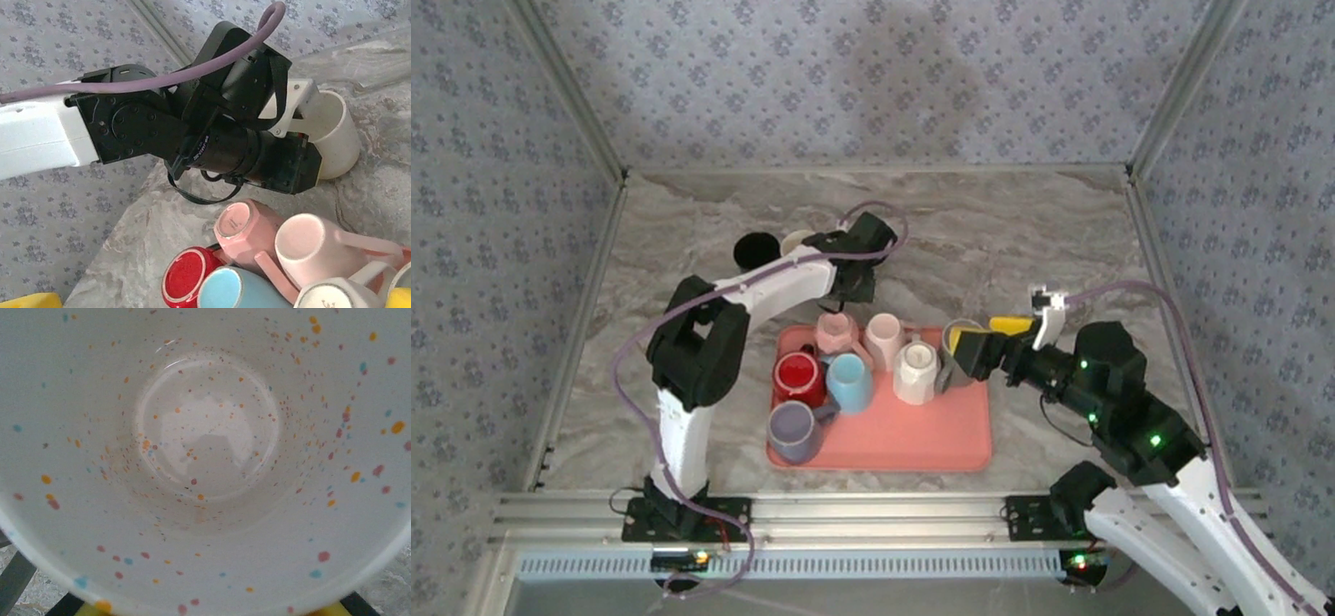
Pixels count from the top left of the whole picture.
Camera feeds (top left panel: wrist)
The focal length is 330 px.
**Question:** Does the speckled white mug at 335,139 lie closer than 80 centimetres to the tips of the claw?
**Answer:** Yep

